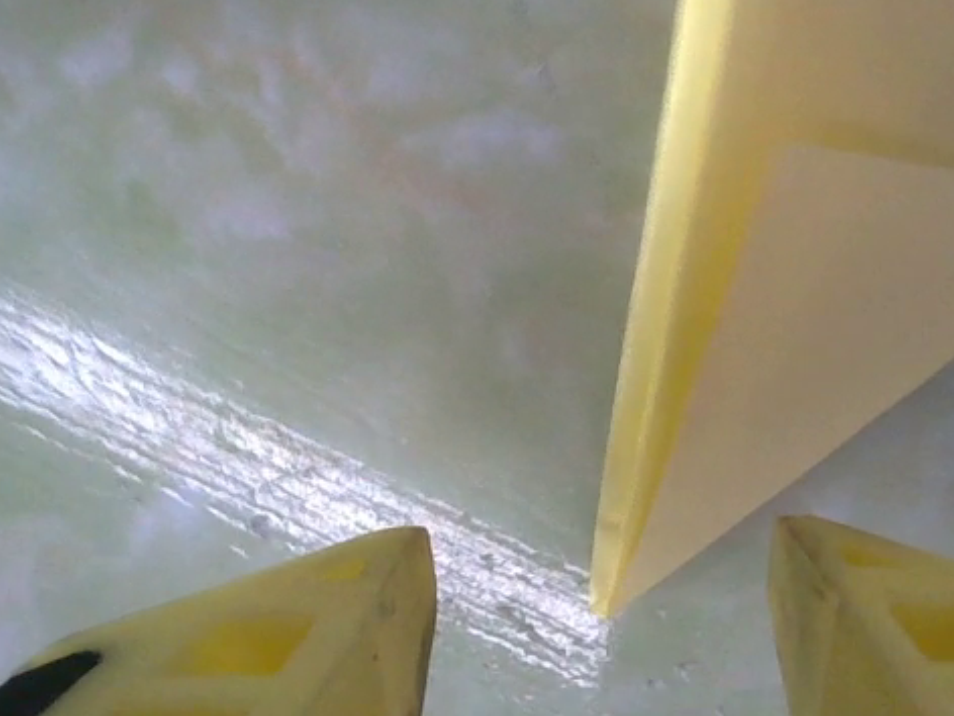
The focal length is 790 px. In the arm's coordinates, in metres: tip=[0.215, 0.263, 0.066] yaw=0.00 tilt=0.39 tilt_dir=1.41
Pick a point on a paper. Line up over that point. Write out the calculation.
Paper: pixel (912, 209)
Spot straight below the gripper: (581, 427)
Gap right in the picture ~ 0.063 m
Gap up in the picture ~ 0.040 m
Picture right, in the arm's axes = (cos(yaw), sin(yaw)) = (cos(0.00), sin(0.00)) = (1.000, 0.000)
Picture up, in the arm's axes = (-sin(yaw), cos(yaw)) = (0.000, 1.000)
Move = gap right * picture right + gap up * picture up = 0.063 * (1.000, 0.000) + 0.040 * (0.000, 1.000) = (0.063, 0.040) m
Target = tip + move = (0.215, 0.263) + (0.063, 0.040) = (0.278, 0.303) m
Length of the move = sqrt(0.063**2 + 0.040**2) = 0.075 m
Lined up to begin with (within 0.02 m)? 0.075 >= 0.02, so no
